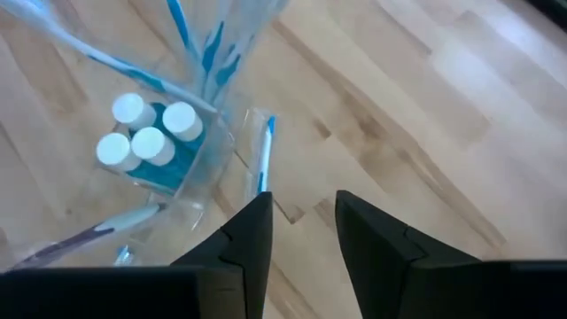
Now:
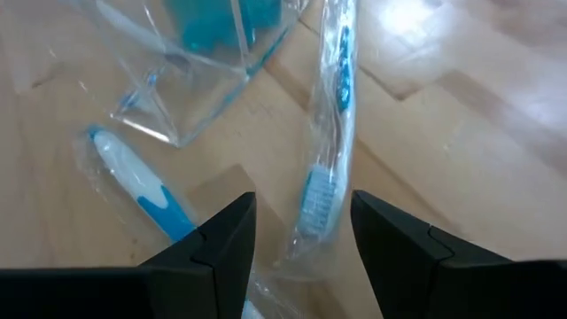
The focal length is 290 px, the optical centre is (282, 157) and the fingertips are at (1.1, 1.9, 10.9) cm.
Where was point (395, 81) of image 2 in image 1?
[288, 207]
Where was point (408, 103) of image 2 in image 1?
[296, 224]
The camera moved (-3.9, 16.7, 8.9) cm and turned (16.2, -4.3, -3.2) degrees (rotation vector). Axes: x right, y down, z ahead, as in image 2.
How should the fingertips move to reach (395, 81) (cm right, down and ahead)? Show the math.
Same point in image 1: (288, 207)
Lens distortion: small
Without the rotation = (288, 207) rotated by (-16.2, 4.3, 3.2) degrees = (306, 300)
Disparity in y = 300 − 81 = 219 px
Pixels from centre = 300 − 157 = 143 px
Depth = (focal length × move down − pixels from centre × move ahead) ÷ disparity = (290 × 16.7 − 143 × 8.9) ÷ 219 = (4843 − 1272.7) ÷ 219 = 3570.3 ÷ 219 = 16.3 cm
Right of the camera = (x − centre x) × depth ÷ focal length = (395 − 282) × 16.3 ÷ 290 = 6.4 cm
Down from the camera = (y − centre y) × depth ÷ focal length = (81 − 157) × 16.3 ÷ 290 = -4.3 cm
Offset = (right, down, depth) − fingertips = (6.4, -4.3, 16.3) − (1.1, 1.9, 10.9) = (5.3, -6.2, 5.4) cm
Would closing now pinch that exact spot? no
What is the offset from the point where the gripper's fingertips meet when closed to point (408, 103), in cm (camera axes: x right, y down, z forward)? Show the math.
Same point in image 1: (296, 224)
Lens distortion: small
Without the rotation = (296, 224) rotated by (-16.2, 4.3, 3.2) degrees = (314, 321)
Disparity in y = 321 − 103 = 218 px
Pixels from centre = 321 − 157 = 164 px
Depth = (focal length × move down − pixels from centre × move ahead) ÷ disparity = (290 × 16.7 − 164 × 8.9) ÷ 218 = (4843 − 1459.6) ÷ 218 = 3383.4 ÷ 218 = 15.5 cm
Right of the camera = (x − centre x) × depth ÷ focal length = (408 − 282) × 15.5 ÷ 290 = 6.7 cm
Down from the camera = (y − centre y) × depth ÷ focal length = (103 − 157) × 15.5 ÷ 290 = -2.9 cm
Offset = (right, down, depth) − fingertips = (6.7, -2.9, 15.5) − (1.1, 1.9, 10.9) = (5.6, -4.8, 4.6) cm
Would closing now pinch that exact spot? no
